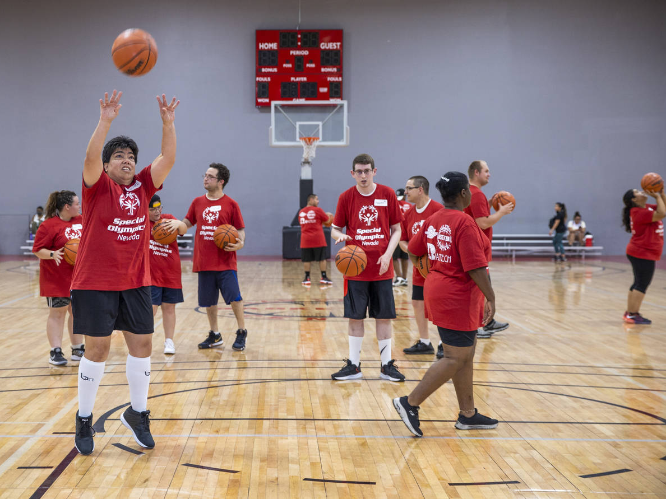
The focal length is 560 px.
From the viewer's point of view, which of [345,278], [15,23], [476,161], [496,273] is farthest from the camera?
[15,23]

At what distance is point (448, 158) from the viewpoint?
59.5 ft

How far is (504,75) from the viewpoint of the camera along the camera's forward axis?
18.0m

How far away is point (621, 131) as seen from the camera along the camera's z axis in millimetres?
18228

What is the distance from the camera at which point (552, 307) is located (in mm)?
8917

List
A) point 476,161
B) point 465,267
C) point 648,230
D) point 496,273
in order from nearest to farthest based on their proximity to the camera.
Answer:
point 465,267 → point 476,161 → point 648,230 → point 496,273

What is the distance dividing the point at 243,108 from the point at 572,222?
11.0 meters

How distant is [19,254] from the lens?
1810 centimetres

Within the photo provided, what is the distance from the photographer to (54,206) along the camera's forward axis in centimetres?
523

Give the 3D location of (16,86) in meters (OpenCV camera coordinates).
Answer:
(-9.93, -5.12, 17.68)

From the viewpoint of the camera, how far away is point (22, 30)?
57.7 ft

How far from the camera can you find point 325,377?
16.4ft

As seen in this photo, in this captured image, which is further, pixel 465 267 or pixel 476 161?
pixel 476 161

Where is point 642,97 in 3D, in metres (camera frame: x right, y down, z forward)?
(9.97, -4.92, 18.20)

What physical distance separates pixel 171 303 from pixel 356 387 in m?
2.21

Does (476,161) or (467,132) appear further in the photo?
(467,132)

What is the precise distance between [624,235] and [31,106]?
63.8 feet

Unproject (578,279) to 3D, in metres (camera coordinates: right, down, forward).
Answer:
(5.41, 0.67, 12.41)

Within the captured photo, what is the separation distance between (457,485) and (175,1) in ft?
59.7

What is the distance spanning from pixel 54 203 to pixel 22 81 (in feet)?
49.8

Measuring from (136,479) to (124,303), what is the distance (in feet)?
3.16

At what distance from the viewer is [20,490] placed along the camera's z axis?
9.25ft

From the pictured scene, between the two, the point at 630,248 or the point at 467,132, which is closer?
the point at 630,248
